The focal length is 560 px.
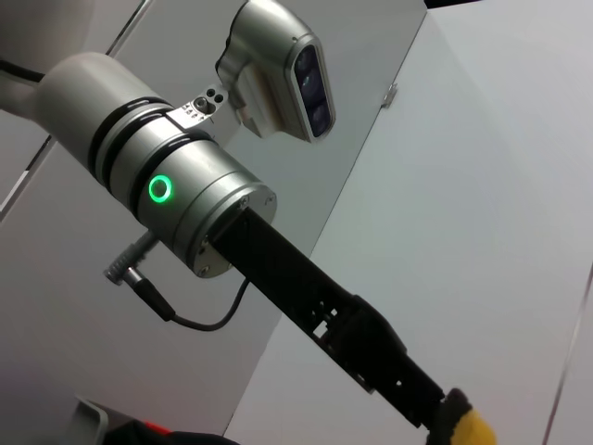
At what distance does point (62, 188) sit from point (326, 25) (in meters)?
0.419

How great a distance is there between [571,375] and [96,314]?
0.478 meters

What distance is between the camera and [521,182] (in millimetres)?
689

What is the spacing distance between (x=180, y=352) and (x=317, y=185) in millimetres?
293

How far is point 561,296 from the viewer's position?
1.962ft

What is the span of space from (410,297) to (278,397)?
0.208 m

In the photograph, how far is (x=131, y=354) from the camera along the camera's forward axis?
0.610 metres

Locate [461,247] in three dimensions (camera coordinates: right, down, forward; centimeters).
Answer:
(19.4, 2.8, 68.5)

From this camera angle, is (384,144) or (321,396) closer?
(321,396)

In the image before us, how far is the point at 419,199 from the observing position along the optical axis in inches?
29.52

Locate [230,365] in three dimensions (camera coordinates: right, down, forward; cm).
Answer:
(-9.1, 17.9, 71.0)

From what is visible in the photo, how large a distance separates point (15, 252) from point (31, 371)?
11.5 cm

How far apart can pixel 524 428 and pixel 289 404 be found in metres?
0.274

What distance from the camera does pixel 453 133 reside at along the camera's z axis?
0.778 m

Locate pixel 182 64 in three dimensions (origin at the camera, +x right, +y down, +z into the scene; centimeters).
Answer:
(-13.2, -17.5, 61.9)

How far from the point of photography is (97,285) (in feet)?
1.889

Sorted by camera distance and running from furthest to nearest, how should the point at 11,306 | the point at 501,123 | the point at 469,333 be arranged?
the point at 501,123 > the point at 469,333 > the point at 11,306

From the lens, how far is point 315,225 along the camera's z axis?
0.795m

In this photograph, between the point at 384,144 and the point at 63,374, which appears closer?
the point at 63,374

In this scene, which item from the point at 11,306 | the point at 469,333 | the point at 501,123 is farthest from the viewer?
the point at 501,123

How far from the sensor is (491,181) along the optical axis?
710 millimetres

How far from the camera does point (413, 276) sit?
697mm

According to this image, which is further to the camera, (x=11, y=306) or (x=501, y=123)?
(x=501, y=123)
